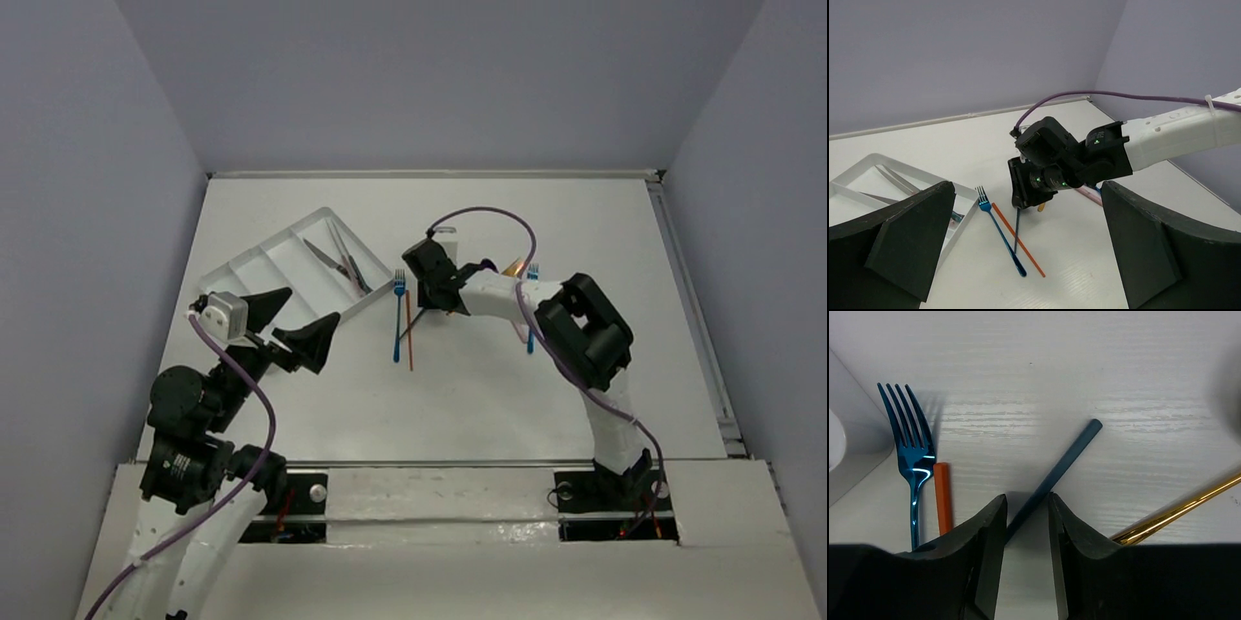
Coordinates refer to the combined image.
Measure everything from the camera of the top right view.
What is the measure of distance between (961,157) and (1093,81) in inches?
27.01

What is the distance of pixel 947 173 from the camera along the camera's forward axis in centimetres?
59.5

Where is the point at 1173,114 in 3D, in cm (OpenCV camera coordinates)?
(18.2, -5.8, 33.4)

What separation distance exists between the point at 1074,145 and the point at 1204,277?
33.6 cm

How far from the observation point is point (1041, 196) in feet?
1.576

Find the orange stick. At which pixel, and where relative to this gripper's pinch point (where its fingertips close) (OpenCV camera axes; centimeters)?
(1019, 241), offset (-2.8, 14.8, 34.6)

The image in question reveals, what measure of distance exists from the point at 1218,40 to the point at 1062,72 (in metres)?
0.476

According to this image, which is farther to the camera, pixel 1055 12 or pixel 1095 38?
pixel 1095 38

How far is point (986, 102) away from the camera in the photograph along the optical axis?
0.839 metres

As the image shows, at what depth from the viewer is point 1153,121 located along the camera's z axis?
344mm

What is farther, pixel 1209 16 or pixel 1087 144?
pixel 1209 16

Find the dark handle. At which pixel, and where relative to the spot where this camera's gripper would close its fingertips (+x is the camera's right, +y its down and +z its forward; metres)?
(1017, 228), offset (-0.033, 0.127, 0.367)

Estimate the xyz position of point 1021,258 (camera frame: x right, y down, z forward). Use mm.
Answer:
(-30, 188, 472)

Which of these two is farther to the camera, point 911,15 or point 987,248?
point 911,15

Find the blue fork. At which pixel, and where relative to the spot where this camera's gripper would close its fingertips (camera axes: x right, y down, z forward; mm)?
(998, 226), offset (-72, 122, 362)

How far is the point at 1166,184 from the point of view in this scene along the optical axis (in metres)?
0.730

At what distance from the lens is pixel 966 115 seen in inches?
31.40

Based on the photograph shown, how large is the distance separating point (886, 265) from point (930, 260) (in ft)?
0.117

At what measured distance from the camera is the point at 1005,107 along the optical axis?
2.945ft

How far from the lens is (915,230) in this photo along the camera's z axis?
4.08 inches
